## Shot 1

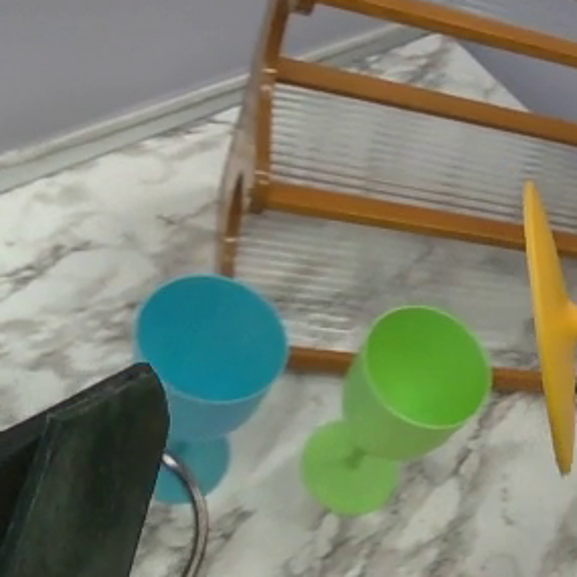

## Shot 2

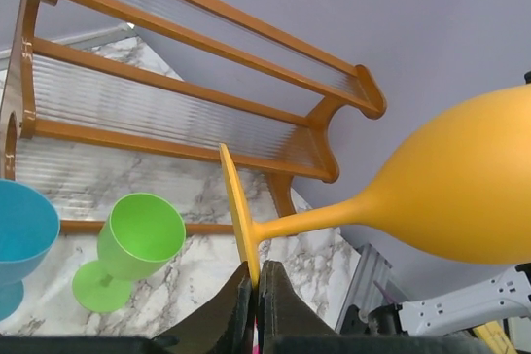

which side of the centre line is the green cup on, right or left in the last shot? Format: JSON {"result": "left"}
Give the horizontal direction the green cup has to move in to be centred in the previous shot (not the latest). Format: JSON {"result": "left"}
